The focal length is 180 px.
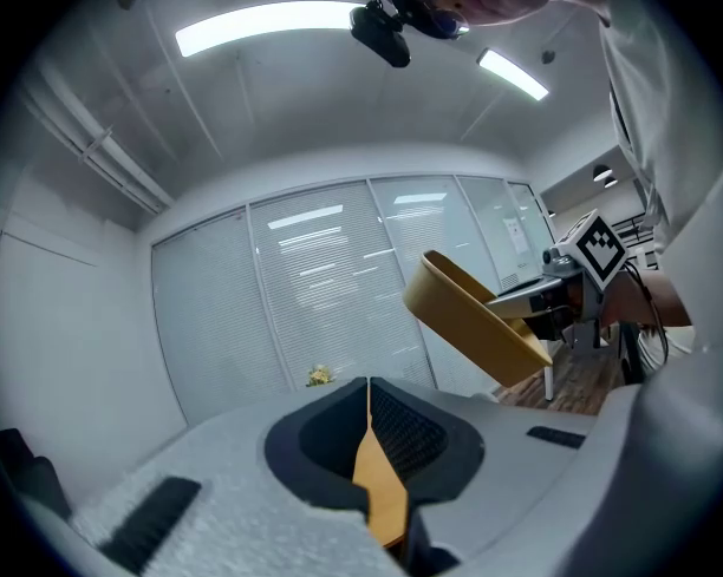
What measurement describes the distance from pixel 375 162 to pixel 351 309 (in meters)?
1.520

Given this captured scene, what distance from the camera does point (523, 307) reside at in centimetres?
16.1

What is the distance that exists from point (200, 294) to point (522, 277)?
10.925 ft

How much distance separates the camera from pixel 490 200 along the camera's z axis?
1837 mm

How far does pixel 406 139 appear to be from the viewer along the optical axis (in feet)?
5.783

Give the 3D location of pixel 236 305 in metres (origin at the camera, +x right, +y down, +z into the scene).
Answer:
(-0.971, 0.125, 1.228)

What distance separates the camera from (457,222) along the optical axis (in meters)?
1.660

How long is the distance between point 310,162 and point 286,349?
5.640 feet

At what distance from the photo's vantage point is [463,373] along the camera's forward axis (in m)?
1.405

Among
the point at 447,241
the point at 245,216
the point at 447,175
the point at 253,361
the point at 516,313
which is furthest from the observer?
the point at 447,175

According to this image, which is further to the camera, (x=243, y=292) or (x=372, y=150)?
(x=372, y=150)

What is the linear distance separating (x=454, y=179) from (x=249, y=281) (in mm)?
2370

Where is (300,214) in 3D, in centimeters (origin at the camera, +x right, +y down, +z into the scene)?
(-52.0, -63.7, 142.2)

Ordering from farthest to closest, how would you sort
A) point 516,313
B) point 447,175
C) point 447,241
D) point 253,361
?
point 447,175 > point 447,241 > point 253,361 > point 516,313

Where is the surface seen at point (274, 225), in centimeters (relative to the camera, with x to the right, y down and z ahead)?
(-72.7, -52.6, 137.3)

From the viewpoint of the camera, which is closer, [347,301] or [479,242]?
[347,301]

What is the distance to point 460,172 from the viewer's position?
179.7cm

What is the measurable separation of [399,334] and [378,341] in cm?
18.4

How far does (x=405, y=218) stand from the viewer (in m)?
1.557

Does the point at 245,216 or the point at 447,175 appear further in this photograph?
the point at 447,175

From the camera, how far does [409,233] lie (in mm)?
1538

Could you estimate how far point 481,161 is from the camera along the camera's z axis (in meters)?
1.978

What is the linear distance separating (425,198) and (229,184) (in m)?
1.924
